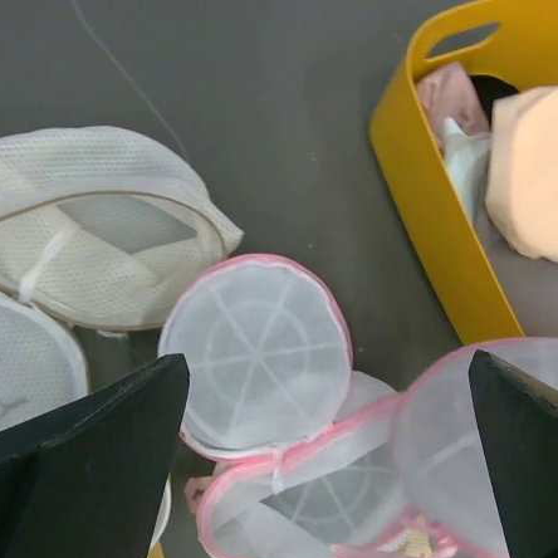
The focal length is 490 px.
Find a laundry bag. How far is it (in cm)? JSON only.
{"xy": [92, 223], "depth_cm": 38.7}
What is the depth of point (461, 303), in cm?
43.0
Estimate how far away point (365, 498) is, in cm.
42.5
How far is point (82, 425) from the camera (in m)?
0.090
